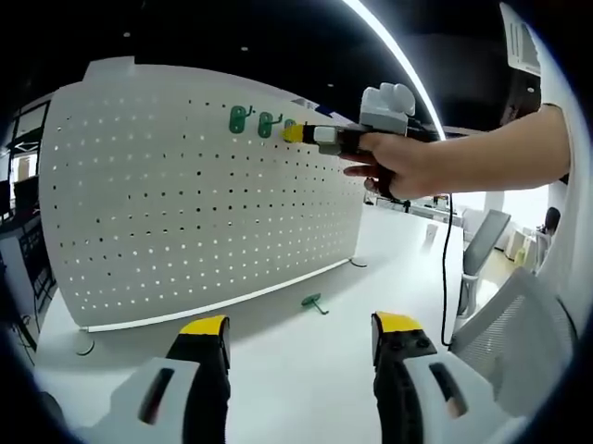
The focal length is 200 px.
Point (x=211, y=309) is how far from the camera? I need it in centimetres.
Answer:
30.4 cm.
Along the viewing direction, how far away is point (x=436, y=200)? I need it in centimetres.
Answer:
317.2 cm.
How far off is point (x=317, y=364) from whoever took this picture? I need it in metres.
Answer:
0.220 m.
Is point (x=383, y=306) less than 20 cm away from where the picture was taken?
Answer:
No.
